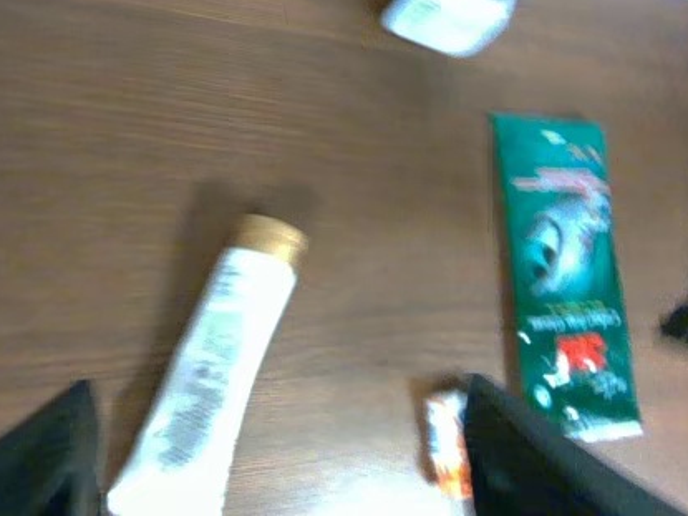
If a scanner moves across this frame right to left, which of the white barcode scanner or the tan cap located at <266, 234> gets scanned earlier? the white barcode scanner
With x increasing rightward in the image, would sorting the list [the white barcode scanner, the tan cap located at <266, 234>] by ascending x leave it unchanged? no
If objects were handed over in order from the top of the image to the bottom, which of the tan cap located at <266, 234> or the white barcode scanner would be handed over first? the white barcode scanner
